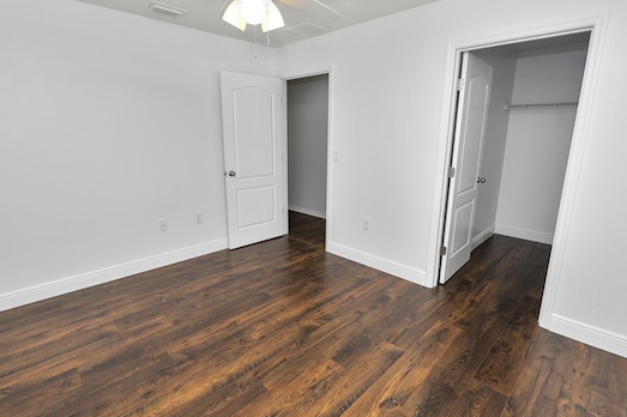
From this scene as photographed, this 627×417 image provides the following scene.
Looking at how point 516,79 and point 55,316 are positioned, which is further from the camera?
point 516,79

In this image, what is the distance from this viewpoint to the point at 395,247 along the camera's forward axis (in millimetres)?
3297

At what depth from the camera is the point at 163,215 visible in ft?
11.1

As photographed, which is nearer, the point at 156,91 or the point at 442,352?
the point at 442,352

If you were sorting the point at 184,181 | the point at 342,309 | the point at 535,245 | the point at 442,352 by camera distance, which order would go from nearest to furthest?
1. the point at 442,352
2. the point at 342,309
3. the point at 184,181
4. the point at 535,245

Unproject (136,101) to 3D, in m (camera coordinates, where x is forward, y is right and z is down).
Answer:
(3.01, -1.68, -1.02)

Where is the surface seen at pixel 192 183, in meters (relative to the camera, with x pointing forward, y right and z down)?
(3.57, -1.35, -0.27)

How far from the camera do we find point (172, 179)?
3398 mm

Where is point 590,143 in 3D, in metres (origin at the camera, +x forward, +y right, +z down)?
(2.12, 1.77, -0.42)

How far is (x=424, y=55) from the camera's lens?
276 cm

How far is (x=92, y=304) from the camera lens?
270 cm

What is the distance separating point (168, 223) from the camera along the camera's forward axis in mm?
3446

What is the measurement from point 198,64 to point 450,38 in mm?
2434

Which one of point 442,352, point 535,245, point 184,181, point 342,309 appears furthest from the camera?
point 535,245

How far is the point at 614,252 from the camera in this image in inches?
85.1

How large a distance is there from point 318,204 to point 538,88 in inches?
134

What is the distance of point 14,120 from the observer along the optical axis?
95.4 inches

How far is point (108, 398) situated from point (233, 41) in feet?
11.3

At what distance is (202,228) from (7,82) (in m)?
2.07

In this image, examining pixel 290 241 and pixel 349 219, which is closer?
pixel 349 219

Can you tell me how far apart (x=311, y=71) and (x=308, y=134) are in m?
1.93

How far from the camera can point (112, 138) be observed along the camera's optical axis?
9.59 feet

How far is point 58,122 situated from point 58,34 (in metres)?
0.70
